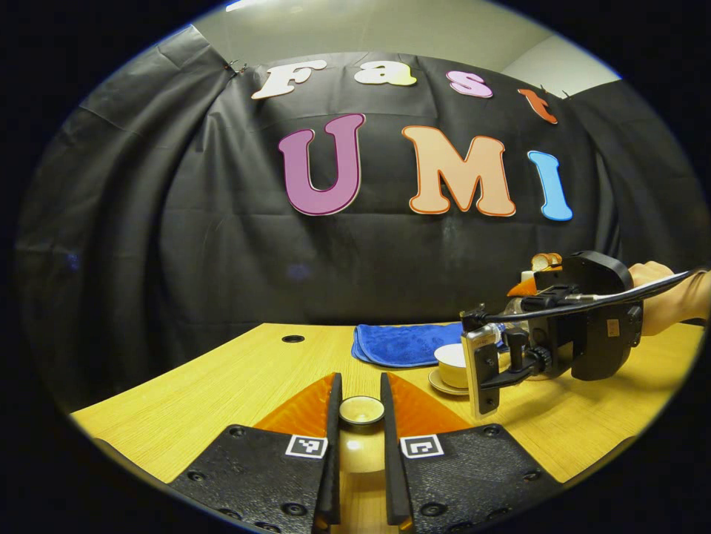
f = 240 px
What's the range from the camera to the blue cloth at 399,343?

About 40.1 centimeters.

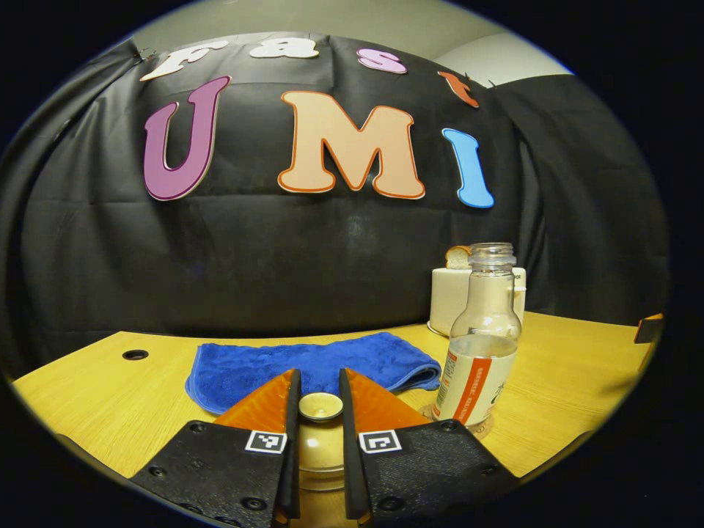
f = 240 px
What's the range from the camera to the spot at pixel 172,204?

About 37.0 centimeters.

